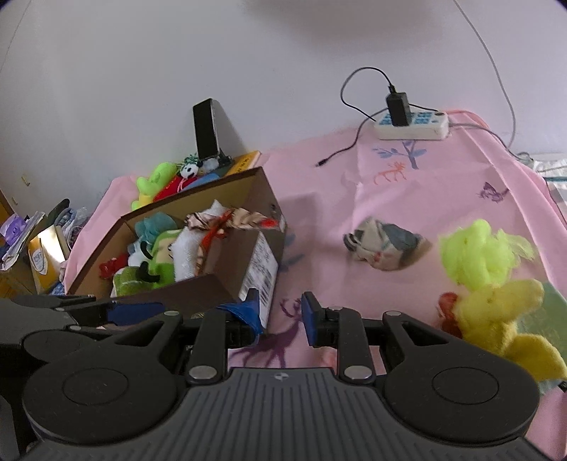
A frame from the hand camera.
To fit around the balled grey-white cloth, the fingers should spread 50 mm.
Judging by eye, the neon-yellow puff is 184 mm from the camera.
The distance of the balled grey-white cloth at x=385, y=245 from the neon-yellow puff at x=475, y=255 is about 95 mm.
